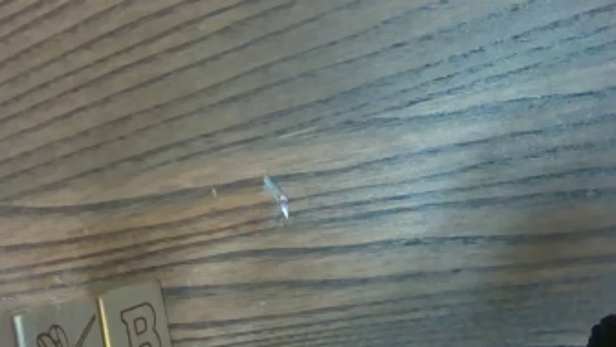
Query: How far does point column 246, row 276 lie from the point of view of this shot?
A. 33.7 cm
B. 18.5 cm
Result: B.
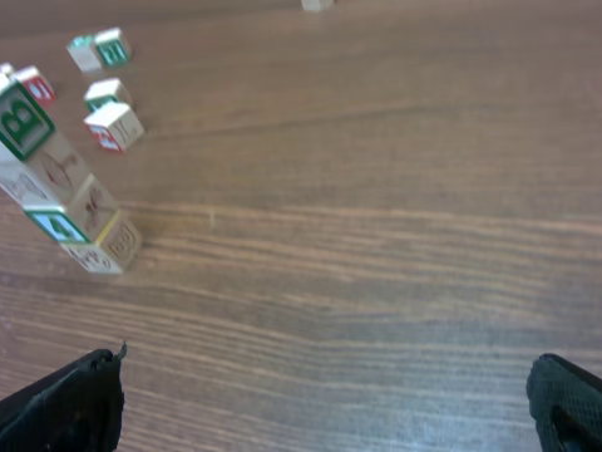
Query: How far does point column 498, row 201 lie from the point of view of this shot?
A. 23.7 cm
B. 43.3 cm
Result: A.
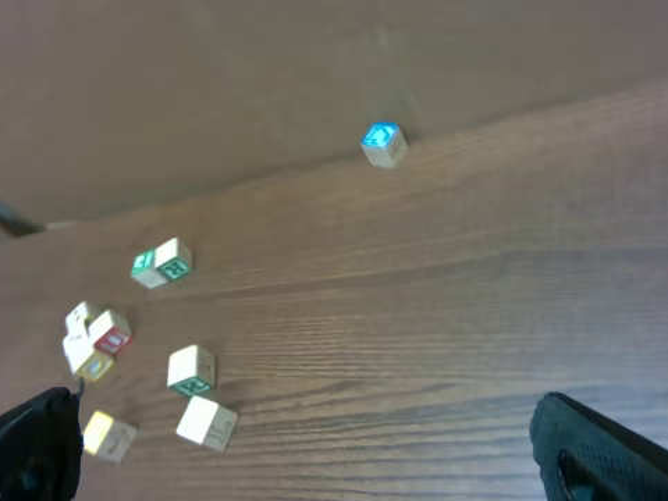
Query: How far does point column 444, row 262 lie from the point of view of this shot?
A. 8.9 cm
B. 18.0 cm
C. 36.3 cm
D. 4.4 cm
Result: C.
